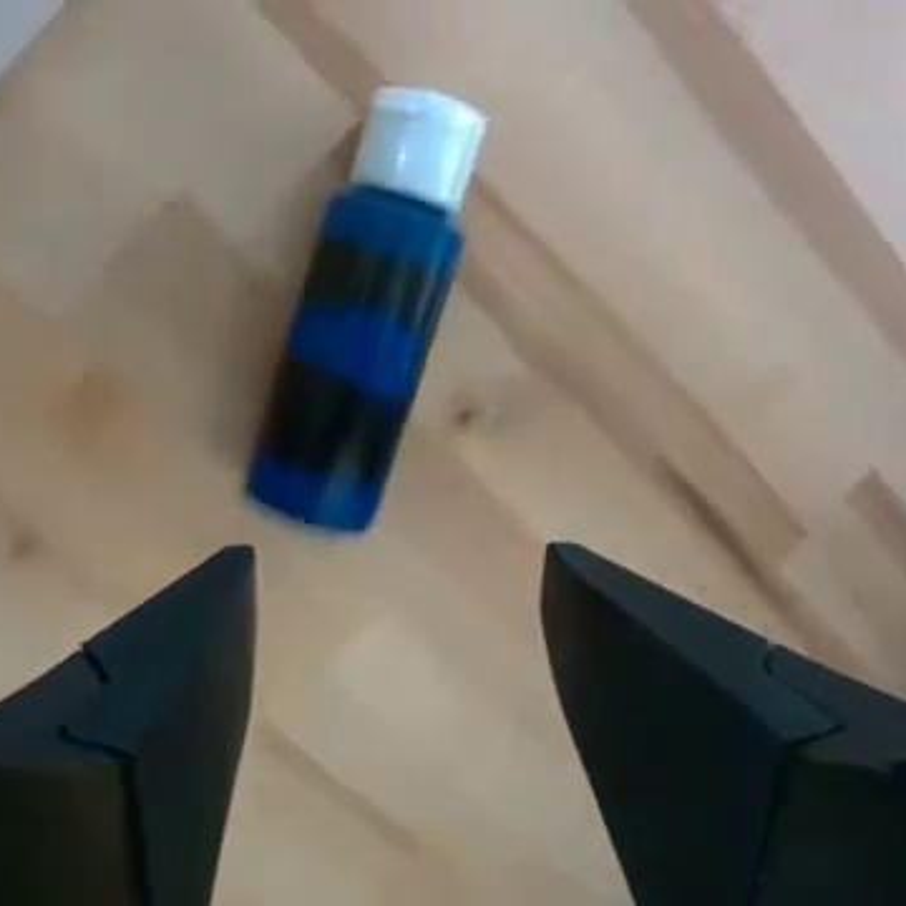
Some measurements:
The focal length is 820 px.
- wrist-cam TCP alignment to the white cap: Right 0.8 cm, then up 5.8 cm
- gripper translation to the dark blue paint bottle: Left 0.1 cm, then up 3.2 cm, then forward 8.7 cm
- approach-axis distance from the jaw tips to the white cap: 9.5 cm
